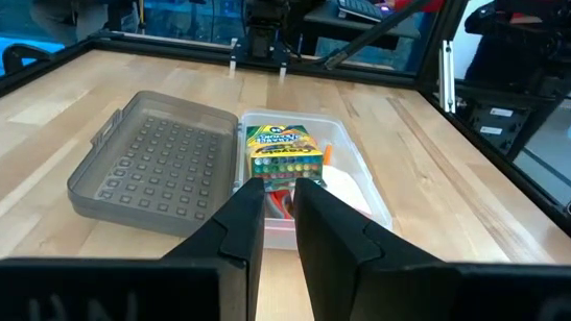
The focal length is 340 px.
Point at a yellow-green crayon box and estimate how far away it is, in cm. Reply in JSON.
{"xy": [282, 148], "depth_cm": 33.2}
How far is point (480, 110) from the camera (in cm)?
76.3
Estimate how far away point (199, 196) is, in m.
0.34
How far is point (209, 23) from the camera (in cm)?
313.3
